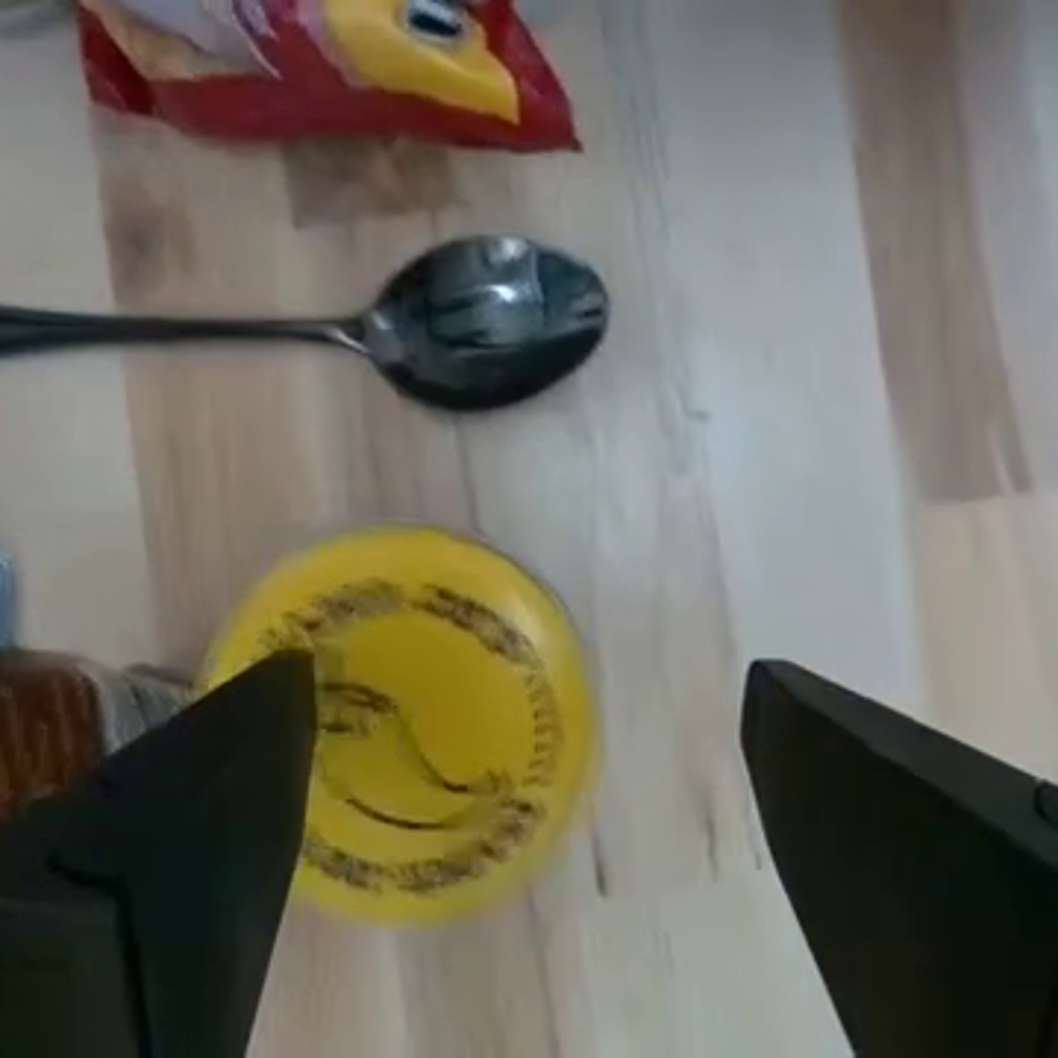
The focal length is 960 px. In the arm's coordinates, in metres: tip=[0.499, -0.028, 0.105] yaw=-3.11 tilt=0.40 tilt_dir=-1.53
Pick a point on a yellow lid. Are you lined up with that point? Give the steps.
Yellow lid: at (398, 721)
Going straight down, the gripper lands at: (533, 694)
Gap right in the picture ≈ -0.016 m
Gap up in the picture ≈ -0.003 m
Picture right, in the arm's axes = (cos(yaw), sin(yaw)) = (cos(-3.11), sin(-3.11)) = (-1.000, -0.032)
Picture up, in the arm's axes = (-sin(yaw), cos(yaw)) = (0.032, -1.000)
Move = gap right × picture right + gap up × picture up = -0.016 × (-1.000, -0.032) + (-0.003) × (0.032, -1.000) = (0.016, 0.004) m
Target = tip + move = (0.499, -0.028) + (0.016, 0.004) = (0.515, -0.024) m
Length of the move = √(0.016² + 0.004²) = 0.016 m
Lined up (within 0.02 m)? 0.016 < 0.02, so yes
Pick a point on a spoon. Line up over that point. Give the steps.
Spoon: at (498, 324)
Going straight down, the gripper lands at: (533, 694)
Gap right in the picture ≈ 0.000 m
Gap up in the picture ≈ 0.067 m
Picture right, in the arm's axes = (cos(yaw), sin(yaw)) = (cos(-3.11), sin(-3.11)) = (-1.000, -0.032)
Picture up, in the arm's axes = (-sin(yaw), cos(yaw)) = (0.032, -1.000)
Move = gap right × picture right + gap up × picture up = 0.000 × (-1.000, -0.032) + 0.067 × (0.032, -1.000) = (0.002, -0.067) m
Target = tip + move = (0.499, -0.028) + (0.002, -0.067) = (0.501, -0.095) m
Length of the move = √(0.002² + (-0.067)²) = 0.067 m
Lined up to begin with (within 0.02 m)? 0.067 ≥ 0.02, so no
